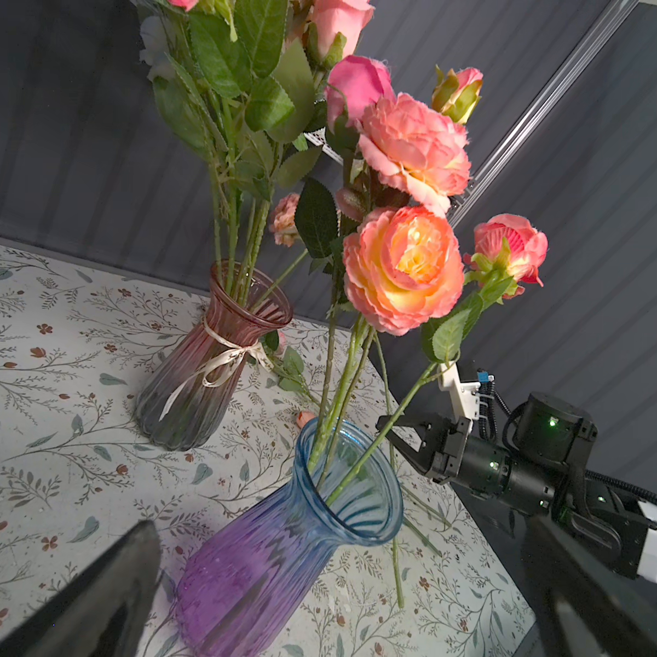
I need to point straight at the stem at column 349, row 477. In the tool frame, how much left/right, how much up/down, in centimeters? 1.0 cm to the right and 15.3 cm down
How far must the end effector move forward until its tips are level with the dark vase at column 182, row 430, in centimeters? 27.8 cm
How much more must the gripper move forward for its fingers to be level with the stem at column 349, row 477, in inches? 6.3 in
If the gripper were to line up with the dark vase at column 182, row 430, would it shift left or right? Left
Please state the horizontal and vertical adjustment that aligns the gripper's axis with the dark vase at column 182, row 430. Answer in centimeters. 18.3 cm to the left and 20.5 cm down
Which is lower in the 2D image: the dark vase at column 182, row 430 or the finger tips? The finger tips
